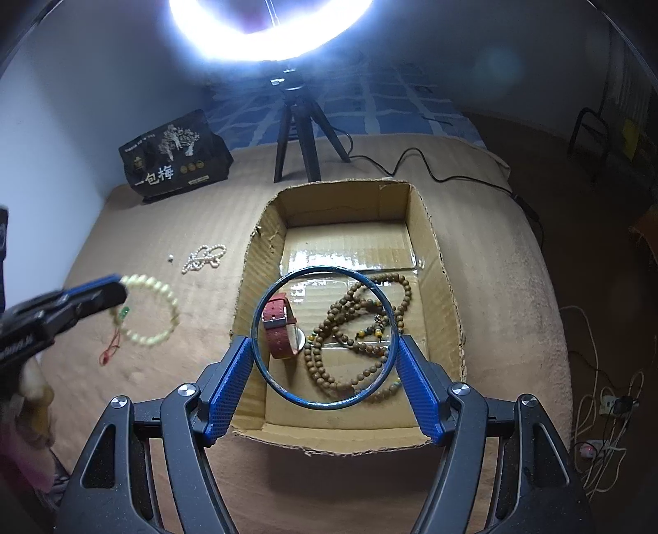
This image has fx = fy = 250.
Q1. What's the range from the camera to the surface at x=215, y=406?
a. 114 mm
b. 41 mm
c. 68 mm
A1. c

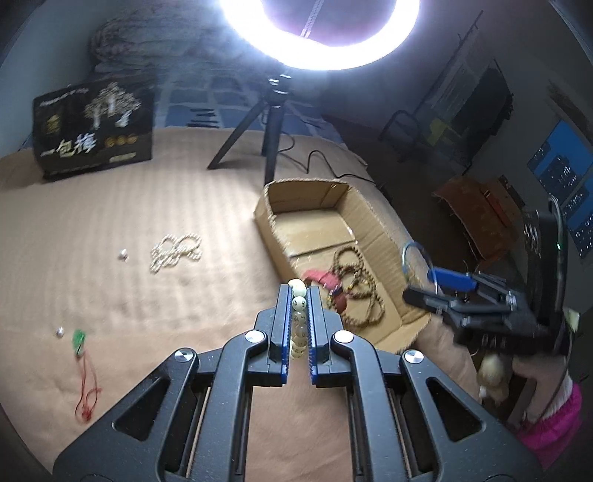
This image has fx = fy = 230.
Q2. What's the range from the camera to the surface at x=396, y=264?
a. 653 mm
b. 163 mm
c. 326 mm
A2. c

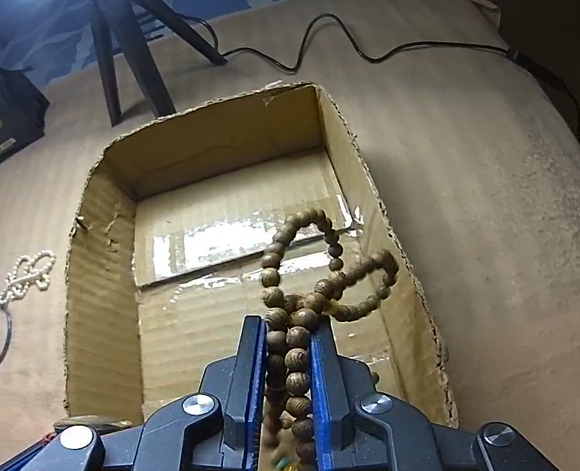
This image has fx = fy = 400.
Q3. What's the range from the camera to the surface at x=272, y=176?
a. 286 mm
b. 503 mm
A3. a

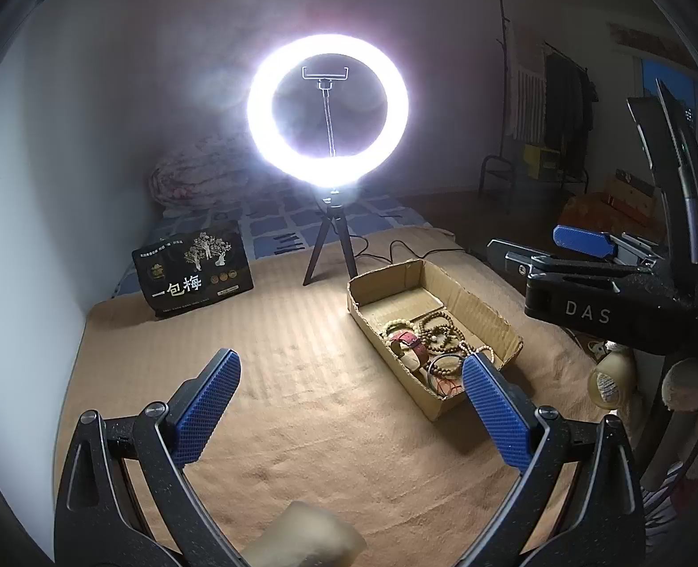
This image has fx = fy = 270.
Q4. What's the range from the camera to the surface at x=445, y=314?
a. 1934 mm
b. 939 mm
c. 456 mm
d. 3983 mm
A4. c

